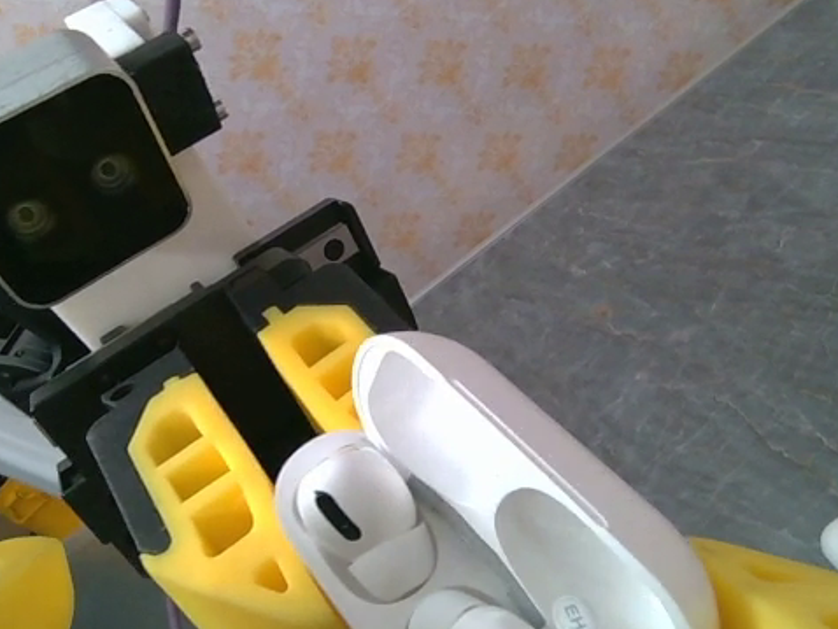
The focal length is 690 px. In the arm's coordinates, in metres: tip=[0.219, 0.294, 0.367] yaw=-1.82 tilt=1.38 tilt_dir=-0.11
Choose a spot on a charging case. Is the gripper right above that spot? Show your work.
Charging case: pixel (402, 608)
Where the gripper would land: (362, 569)
Gap right in the image: about 0.003 m
Gap up in the image: about -0.005 m
Image right, in the arm's axes = (cos(yaw), sin(yaw)) = (cos(-1.82), sin(-1.82)) = (-0.247, -0.969)
Image up, in the arm's axes = (-sin(yaw), cos(yaw)) = (0.969, -0.247)
Move = gap right * image right + gap up * image up = 0.003 * (-0.247, -0.969) + (-0.005) * (0.969, -0.247) = (-0.006, -0.002) m
Target = tip + move = (0.219, 0.294) + (-0.006, -0.002) = (0.213, 0.292) m
Distance to move = sqrt((-0.006)^2 + (-0.002)^2) = 0.006 m
Lined up (within 0.02 m)? 0.006 < 0.02, so yes
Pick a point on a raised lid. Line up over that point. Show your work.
Raised lid: pixel (528, 475)
Where the gripper would land: (362, 569)
Gap right in the image: about 0.027 m
Gap up in the image: about 0.001 m
Image right, in the arm's axes = (cos(yaw), sin(yaw)) = (cos(-1.82), sin(-1.82)) = (-0.247, -0.969)
Image up, in the arm's axes = (-sin(yaw), cos(yaw)) = (0.969, -0.247)
Move = gap right * image right + gap up * image up = 0.027 * (-0.247, -0.969) + 0.001 * (0.969, -0.247) = (-0.006, -0.026) m
Target = tip + move = (0.219, 0.294) + (-0.006, -0.026) = (0.213, 0.268) m
Distance to move = sqrt((-0.006)^2 + (-0.026)^2) = 0.027 m
Lined up to begin with (within 0.02 m)? 0.027 >= 0.02, so no
